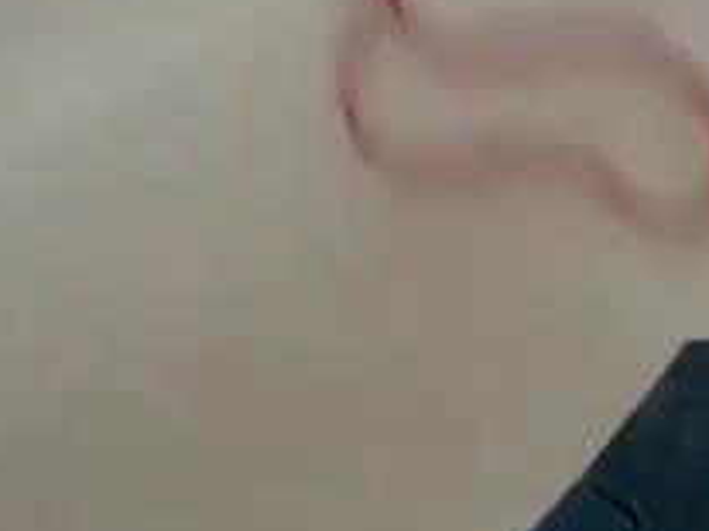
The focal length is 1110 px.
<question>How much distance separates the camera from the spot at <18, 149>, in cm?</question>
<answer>22 centimetres</answer>
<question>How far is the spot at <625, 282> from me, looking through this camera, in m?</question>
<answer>0.22 metres</answer>
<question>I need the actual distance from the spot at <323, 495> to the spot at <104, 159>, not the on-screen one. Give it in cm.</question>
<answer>8 centimetres</answer>
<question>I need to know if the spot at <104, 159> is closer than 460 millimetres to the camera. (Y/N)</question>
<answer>Y</answer>
